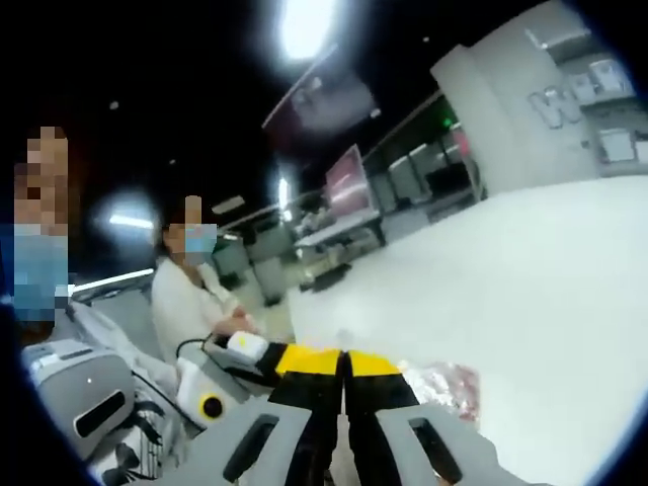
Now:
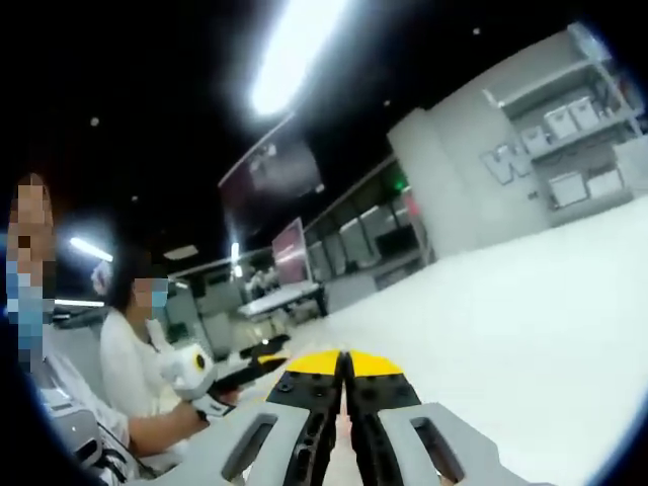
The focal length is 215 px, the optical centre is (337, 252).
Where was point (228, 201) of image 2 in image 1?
[275, 142]
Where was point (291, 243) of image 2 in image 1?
[348, 172]
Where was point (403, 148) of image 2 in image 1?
[448, 84]
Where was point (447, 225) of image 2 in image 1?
[498, 164]
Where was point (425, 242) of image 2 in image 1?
[477, 180]
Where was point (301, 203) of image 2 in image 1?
[356, 130]
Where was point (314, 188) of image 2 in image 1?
[369, 114]
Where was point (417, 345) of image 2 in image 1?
[492, 268]
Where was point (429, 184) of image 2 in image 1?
[478, 122]
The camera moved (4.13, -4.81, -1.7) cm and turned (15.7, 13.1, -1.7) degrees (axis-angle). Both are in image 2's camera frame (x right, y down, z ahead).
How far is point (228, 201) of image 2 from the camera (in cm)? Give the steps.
Same point in image 1: (275, 142)
Lens distortion: too large to triangulate
Estimated depth ≈ 93.8 cm
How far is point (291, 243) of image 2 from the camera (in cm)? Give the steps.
Same point in image 1: (348, 172)
Lens distortion: small
Without the rotation = (348, 172) rotated by (-15.7, -13.1, 1.7) degrees = (300, 234)
Shift in x = 300 - 291 = 9 px, too small to triangulate
Estimated depth ≈ 82.7 cm
